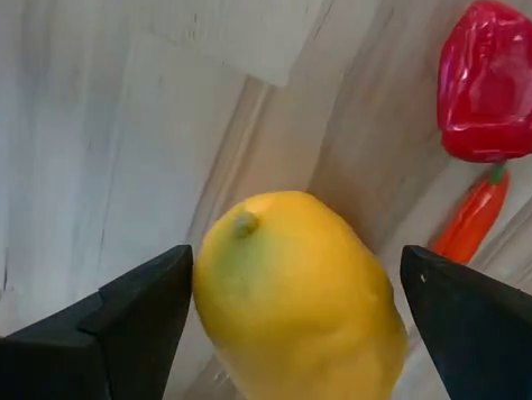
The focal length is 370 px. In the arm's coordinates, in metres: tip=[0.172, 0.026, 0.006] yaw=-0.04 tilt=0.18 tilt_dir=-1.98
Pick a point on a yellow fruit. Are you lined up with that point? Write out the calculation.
Yellow fruit: at (297, 299)
Going straight down, the gripper lands at: (302, 264)
Offset right in the picture ≈ -0.001 m
Offset up in the picture ≈ 0.003 m
Picture right, in the arm's axes = (cos(yaw), sin(yaw)) = (cos(-0.04), sin(-0.04)) = (0.999, -0.040)
Picture up, in the arm's axes = (-sin(yaw), cos(yaw)) = (0.040, 0.999)
Move = offset right · picture right + offset up · picture up = -0.001 · (0.999, -0.040) + 0.003 · (0.040, 0.999) = (-0.001, 0.003) m
Goal = tip + move = (0.172, 0.026) + (-0.001, 0.003) = (0.171, 0.029) m
Distance to move = √((-0.001)² + 0.003²) = 0.003 m
Lined up (within 0.02 m)? 0.003 < 0.02, so yes
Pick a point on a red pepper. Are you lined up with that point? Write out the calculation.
Red pepper: at (501, 82)
Going straight down, the gripper lands at: (302, 264)
Offset right in the picture ≈ 0.046 m
Offset up in the picture ≈ 0.052 m
Picture right, in the arm's axes = (cos(yaw), sin(yaw)) = (cos(-0.04), sin(-0.04)) = (0.999, -0.040)
Picture up, in the arm's axes = (-sin(yaw), cos(yaw)) = (0.040, 0.999)
Move = offset right · picture right + offset up · picture up = 0.046 · (0.999, -0.040) + 0.052 · (0.040, 0.999) = (0.048, 0.050) m
Goal = tip + move = (0.172, 0.026) + (0.048, 0.050) = (0.220, 0.076) m
Distance to move = √(0.048² + 0.050²) = 0.069 m
Lined up (within 0.02 m)? 0.069 ≥ 0.02, so no
